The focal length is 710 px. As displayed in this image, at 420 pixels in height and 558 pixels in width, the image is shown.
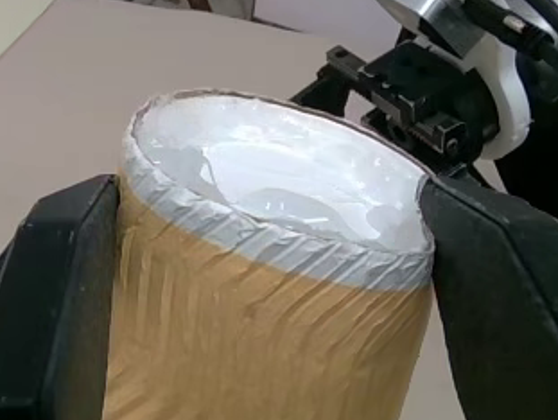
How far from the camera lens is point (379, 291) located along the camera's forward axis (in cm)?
9.3

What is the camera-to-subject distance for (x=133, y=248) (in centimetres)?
9.5

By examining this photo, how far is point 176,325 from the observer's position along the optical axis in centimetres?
9.3

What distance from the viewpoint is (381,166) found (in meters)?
0.117

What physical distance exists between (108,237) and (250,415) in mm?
30

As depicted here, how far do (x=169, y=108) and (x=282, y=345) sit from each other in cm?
4.5

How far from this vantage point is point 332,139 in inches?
4.82

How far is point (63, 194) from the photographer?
0.092 metres

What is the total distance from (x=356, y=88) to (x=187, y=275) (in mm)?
247

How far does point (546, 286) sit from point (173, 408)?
5.2 cm

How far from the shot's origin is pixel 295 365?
94 millimetres

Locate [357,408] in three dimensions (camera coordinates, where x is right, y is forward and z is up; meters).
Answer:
(0.011, 0.102, -0.027)

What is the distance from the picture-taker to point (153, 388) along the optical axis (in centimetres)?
9.8

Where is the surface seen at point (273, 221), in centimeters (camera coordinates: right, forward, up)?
(-0.1, 9.7, -0.1)

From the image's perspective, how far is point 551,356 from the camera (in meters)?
0.068

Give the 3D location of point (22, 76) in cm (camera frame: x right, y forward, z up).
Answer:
(-19.0, 50.5, 9.9)
